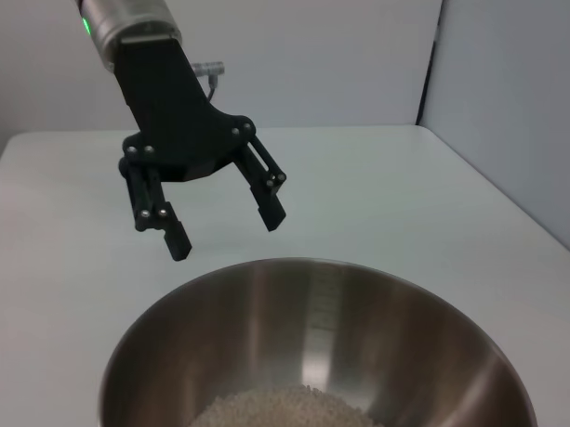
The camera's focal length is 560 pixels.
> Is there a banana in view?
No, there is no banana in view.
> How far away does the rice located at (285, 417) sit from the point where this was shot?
0.36 m.
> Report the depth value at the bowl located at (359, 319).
0.39 m.
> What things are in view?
A black robot gripper, a metal bowl, pale grains and a white surface
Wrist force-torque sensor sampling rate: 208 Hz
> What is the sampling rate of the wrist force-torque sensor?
The wrist force-torque sensor's sampling rate is 208 Hz.
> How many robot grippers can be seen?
One
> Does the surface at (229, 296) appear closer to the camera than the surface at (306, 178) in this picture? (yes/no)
Yes.
